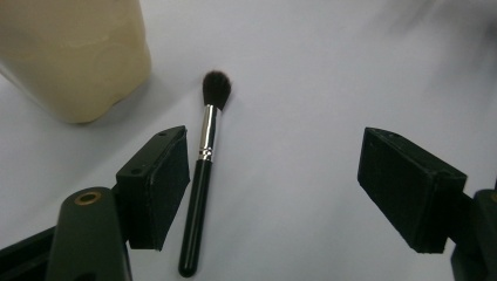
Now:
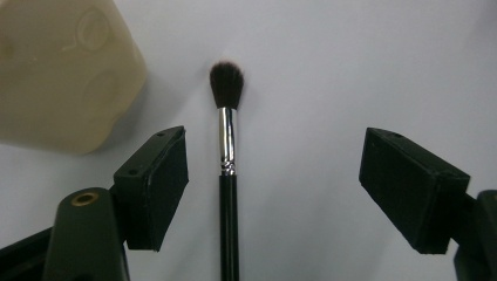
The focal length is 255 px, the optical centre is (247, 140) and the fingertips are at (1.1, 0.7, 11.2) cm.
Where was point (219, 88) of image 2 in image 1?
[209, 90]
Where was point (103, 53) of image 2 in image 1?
[120, 29]
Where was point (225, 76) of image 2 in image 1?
[216, 82]
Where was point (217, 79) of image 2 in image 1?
[208, 84]
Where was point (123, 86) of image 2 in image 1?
[129, 68]
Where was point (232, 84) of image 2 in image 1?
[221, 90]
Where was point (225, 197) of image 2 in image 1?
[197, 179]
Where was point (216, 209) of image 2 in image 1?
[187, 192]
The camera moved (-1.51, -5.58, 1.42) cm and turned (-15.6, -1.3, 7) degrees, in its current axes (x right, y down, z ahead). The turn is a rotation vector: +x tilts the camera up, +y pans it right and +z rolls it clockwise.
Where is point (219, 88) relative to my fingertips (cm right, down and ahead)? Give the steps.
Match in image 1: (209, 90)
Lens distortion: small
With the camera's turn undone = (209, 90) rotated by (15.6, 1.3, -7) degrees = (201, 18)
Disparity in y = 18 - 88 = -70 px
Pixels from centre = 18 - 140 = -122 px
Depth = (focal length × move down - pixels from centre × move ahead) / disparity = (255 × (-5.58) - (-122) × 1.42) / (-70) = (-1422.9 - (-173.24)) / (-70) = -1249.66 / (-70) = 17.9 cm
Right of the camera = (x - centre x) × depth / focal length = (219 - 247) × 17.9 / 255 = -2.0 cm
Down from the camera = (y - centre y) × depth / focal length = (88 - 140) × 17.9 / 255 = -3.7 cm
Offset = (right, down, depth) - fingertips = (-2.0, -3.7, 17.9) - (1.1, 0.7, 11.2) = (-3.1, -4.4, 6.7) cm
Between the fingers? no
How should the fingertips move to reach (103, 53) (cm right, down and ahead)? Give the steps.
Match in image 1: (120, 29)
Lens distortion: small
With the camera's turn undone = (120, 29) rotated by (15.6, 1.3, -7) degrees = (87, -45)
Disparity in y = -45 - 53 = -98 px
Pixels from centre = -45 - 140 = -185 px
Depth = (focal length × move down - pixels from centre × move ahead) / disparity = (255 × (-5.58) - (-185) × 1.42) / (-98) = (-1422.9 - (-262.7)) / (-98) = -1160.2 / (-98) = 11.8 cm
Right of the camera = (x - centre x) × depth / focal length = (103 - 247) × 11.8 / 255 = -6.7 cm
Down from the camera = (y - centre y) × depth / focal length = (53 - 140) × 11.8 / 255 = -4.0 cm
Offset = (right, down, depth) - fingertips = (-6.7, -4.0, 11.8) - (1.1, 0.7, 11.2) = (-7.8, -4.7, 0.6) cm
Between the fingers? no
